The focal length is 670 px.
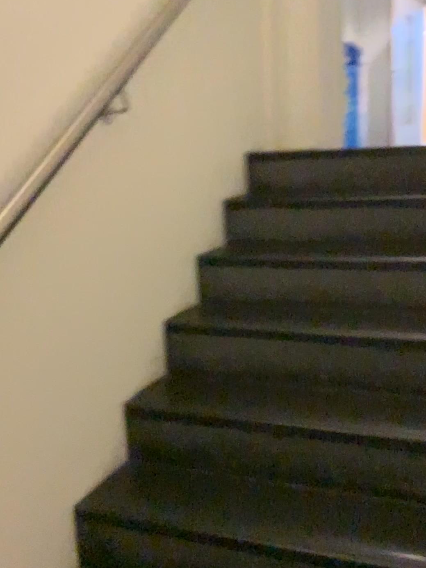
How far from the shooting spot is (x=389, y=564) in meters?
1.36

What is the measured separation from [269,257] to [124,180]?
0.66 meters

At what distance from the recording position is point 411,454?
5.16 ft

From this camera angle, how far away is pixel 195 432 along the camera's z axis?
5.90ft

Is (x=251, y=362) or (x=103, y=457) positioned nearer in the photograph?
(x=103, y=457)

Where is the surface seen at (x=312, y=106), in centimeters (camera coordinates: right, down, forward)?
(43, -76, 287)

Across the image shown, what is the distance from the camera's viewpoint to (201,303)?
7.50 feet

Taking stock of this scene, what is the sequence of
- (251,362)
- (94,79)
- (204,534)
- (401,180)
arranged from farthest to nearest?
(401,180), (251,362), (94,79), (204,534)

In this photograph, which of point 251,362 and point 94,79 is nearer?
point 94,79

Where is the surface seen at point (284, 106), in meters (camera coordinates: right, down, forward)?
(0.31, -0.76, 2.87)

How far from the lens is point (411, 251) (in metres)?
2.21

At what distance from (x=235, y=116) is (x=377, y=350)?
4.35 feet

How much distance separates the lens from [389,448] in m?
1.60

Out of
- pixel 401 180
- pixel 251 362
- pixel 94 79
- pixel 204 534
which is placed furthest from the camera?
pixel 401 180

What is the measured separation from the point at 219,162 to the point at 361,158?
548 mm

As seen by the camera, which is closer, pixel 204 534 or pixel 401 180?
pixel 204 534

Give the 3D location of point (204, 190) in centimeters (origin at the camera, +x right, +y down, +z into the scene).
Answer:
(-3, -35, 250)

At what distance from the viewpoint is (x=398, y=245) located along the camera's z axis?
2.26m

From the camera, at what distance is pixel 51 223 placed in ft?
5.12

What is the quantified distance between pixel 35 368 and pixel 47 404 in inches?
4.2

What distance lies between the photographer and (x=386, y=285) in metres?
2.08

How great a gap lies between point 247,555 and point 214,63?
1.81 meters

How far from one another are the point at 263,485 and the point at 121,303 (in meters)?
0.64
